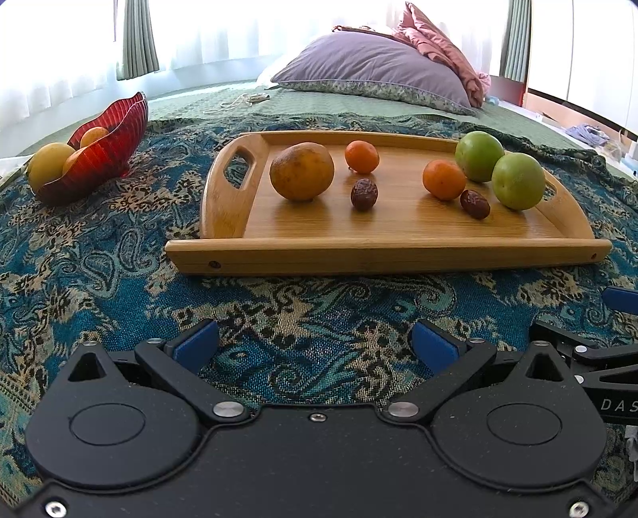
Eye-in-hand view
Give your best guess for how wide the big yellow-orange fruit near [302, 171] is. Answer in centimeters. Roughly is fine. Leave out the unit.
5
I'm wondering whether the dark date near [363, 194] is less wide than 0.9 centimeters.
no
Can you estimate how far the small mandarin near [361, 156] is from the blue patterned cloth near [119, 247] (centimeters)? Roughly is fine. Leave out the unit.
23
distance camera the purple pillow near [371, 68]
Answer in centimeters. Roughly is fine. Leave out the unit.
80
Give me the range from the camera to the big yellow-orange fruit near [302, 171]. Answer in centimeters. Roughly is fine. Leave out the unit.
21
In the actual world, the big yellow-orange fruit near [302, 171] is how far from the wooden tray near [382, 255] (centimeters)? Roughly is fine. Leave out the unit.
9
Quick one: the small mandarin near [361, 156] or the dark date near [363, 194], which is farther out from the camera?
small mandarin
